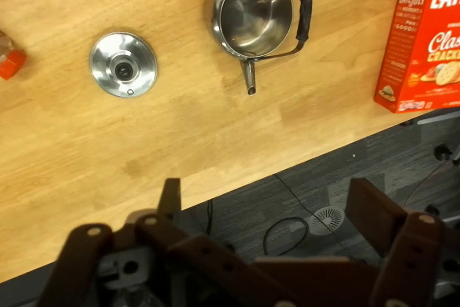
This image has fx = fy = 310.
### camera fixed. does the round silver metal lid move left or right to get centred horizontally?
right

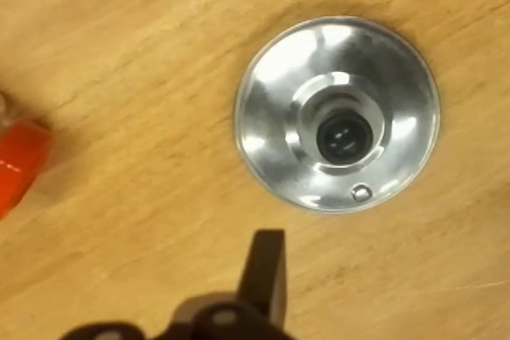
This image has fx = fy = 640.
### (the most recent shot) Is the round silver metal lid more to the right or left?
right

